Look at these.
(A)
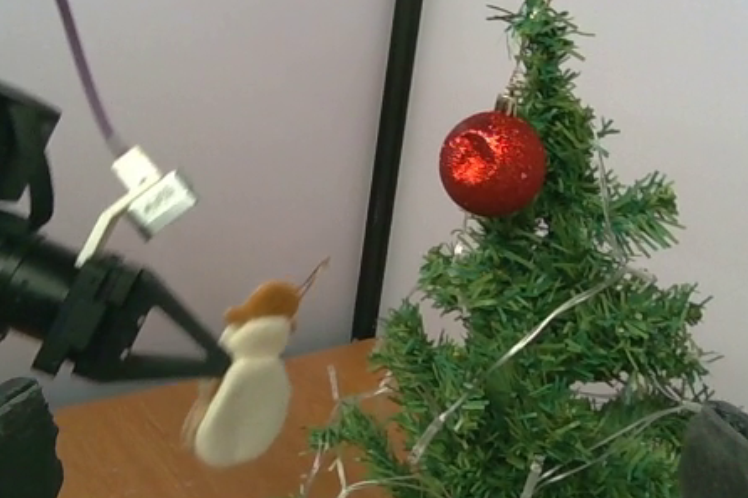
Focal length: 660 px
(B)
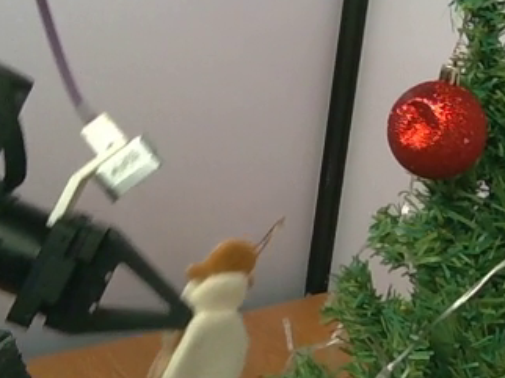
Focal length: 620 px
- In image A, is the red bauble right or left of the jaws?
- right
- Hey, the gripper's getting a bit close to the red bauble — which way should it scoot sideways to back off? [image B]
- left
